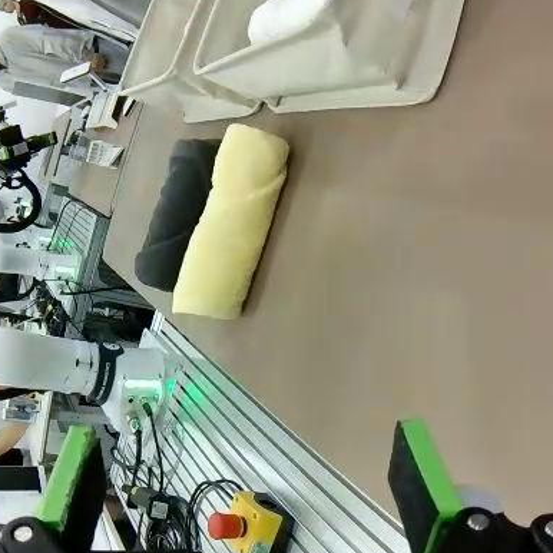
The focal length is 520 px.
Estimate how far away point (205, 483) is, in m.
0.85
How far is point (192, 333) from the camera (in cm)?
69.2
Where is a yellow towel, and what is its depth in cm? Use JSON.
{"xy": [249, 169], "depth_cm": 54.0}
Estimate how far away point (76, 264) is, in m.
2.14
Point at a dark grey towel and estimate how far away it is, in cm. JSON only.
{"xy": [184, 195], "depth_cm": 67.5}
